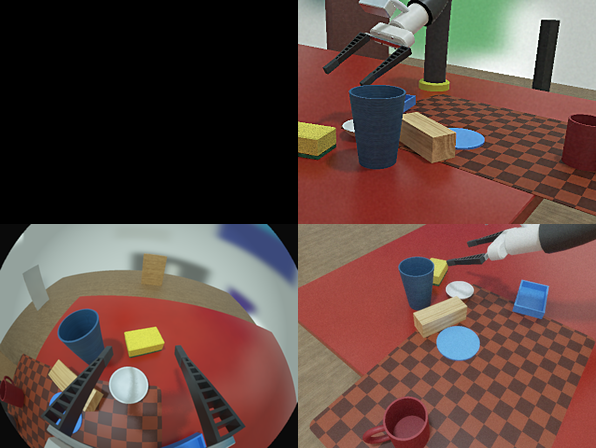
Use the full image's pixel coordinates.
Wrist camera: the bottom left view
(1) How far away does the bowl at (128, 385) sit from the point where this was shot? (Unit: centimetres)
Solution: about 19.2 centimetres
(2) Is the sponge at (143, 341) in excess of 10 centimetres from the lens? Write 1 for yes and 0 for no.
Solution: 1
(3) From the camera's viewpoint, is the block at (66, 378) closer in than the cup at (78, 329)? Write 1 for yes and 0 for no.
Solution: 1
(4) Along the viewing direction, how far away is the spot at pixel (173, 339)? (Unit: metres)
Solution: about 0.293 metres
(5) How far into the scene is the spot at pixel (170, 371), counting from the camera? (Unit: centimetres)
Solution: about 22.8 centimetres
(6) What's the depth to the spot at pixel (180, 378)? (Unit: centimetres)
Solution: about 21.9 centimetres
